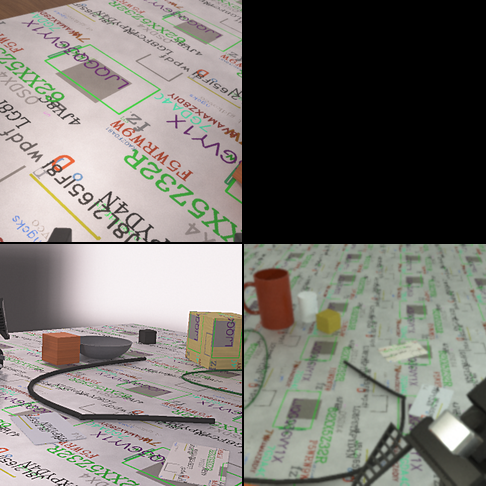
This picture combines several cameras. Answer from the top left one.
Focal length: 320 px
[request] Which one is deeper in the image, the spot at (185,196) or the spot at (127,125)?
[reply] spot at (127,125)
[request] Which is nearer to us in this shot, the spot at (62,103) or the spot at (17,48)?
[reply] spot at (62,103)
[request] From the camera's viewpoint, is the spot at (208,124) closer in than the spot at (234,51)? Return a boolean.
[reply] True
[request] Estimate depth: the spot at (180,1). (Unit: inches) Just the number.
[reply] 18.6
